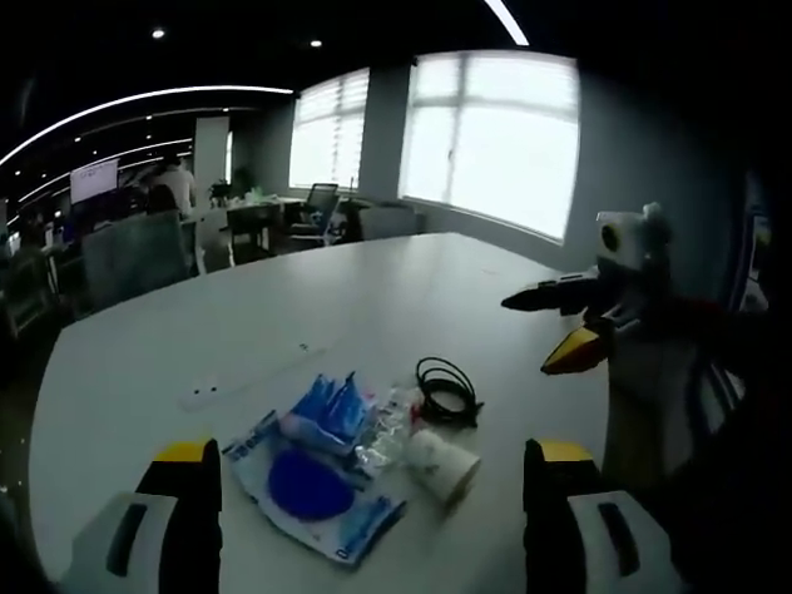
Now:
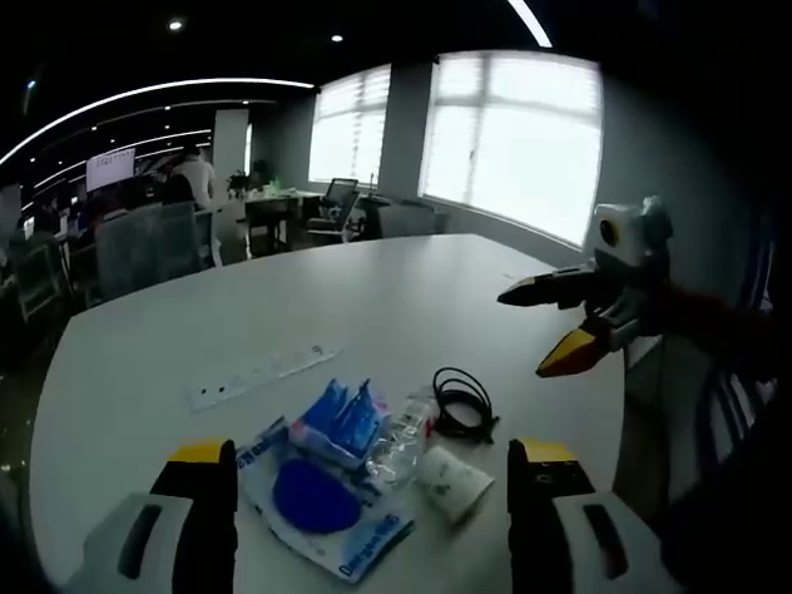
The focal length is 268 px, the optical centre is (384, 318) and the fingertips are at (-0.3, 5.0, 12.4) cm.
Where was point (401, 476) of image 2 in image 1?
[390, 460]
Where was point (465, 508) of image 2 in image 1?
[454, 487]
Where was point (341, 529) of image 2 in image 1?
[335, 514]
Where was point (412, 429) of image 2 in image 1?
[398, 415]
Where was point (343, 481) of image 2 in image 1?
[335, 468]
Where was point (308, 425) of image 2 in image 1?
[299, 417]
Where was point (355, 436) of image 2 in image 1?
[344, 425]
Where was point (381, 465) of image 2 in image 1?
[371, 449]
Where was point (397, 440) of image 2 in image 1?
[384, 425]
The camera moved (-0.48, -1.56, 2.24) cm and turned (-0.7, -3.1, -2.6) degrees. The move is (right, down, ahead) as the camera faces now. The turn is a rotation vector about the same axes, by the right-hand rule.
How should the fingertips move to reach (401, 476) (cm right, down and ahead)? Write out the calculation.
In image 1: (390, 460)
Lens distortion: too large to triangulate
Depth ≈ 29.5 cm
Right of the camera ≈ 2.1 cm
Down from the camera ≈ 20.1 cm
From the fingertips = (right, down, depth) − fingertips = (2.1, 20.1, 29.5) − (-0.3, 5.0, 12.4) = (2.4, 15.1, 17.1) cm
Would closing now pinch that exact spot? no
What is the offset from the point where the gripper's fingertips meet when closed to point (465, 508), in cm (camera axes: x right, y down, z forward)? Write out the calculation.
In image 1: (454, 487)
Lens distortion: too large to triangulate
Depth ≈ 22.8 cm
Right of the camera ≈ 8.8 cm
Down from the camera ≈ 20.8 cm
From the fingertips = (right, down, depth) − fingertips = (8.8, 20.8, 22.8) − (-0.3, 5.0, 12.4) = (9.1, 15.8, 10.4) cm
Would closing now pinch that exact spot? no
